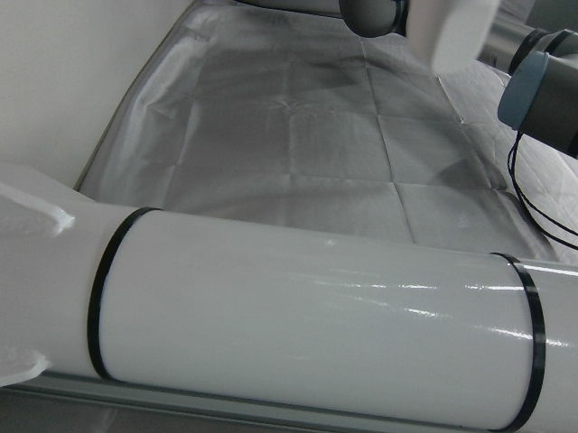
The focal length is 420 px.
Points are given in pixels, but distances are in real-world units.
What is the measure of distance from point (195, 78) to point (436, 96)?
1.737 feet

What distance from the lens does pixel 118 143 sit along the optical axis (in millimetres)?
662

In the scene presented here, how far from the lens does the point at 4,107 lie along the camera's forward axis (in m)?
0.428

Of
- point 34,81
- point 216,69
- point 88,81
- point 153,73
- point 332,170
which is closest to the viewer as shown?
point 34,81

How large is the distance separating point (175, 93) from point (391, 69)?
1.724 feet

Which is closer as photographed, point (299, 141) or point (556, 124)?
point (556, 124)

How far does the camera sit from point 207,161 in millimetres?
687

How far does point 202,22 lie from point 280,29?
209 millimetres

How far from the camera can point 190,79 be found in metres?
0.837

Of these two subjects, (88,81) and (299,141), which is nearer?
(88,81)

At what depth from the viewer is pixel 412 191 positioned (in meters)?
0.693

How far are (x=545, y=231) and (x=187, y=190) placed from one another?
0.561 metres

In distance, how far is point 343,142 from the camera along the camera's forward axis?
2.534ft

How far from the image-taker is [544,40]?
72.5cm

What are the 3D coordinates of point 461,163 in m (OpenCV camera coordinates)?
(0.315, -0.097, 0.764)

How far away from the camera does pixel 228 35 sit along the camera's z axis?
101.4 cm

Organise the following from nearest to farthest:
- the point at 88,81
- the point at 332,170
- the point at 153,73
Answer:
1. the point at 88,81
2. the point at 332,170
3. the point at 153,73

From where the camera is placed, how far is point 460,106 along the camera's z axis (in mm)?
915

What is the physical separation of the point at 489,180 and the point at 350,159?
24.8cm

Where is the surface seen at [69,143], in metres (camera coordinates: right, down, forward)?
(-0.300, -0.099, 0.566)

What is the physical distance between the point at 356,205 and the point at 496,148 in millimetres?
357

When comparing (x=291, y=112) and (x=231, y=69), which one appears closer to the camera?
(x=291, y=112)

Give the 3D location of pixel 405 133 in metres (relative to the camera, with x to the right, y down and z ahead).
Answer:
(0.227, -0.164, 0.819)
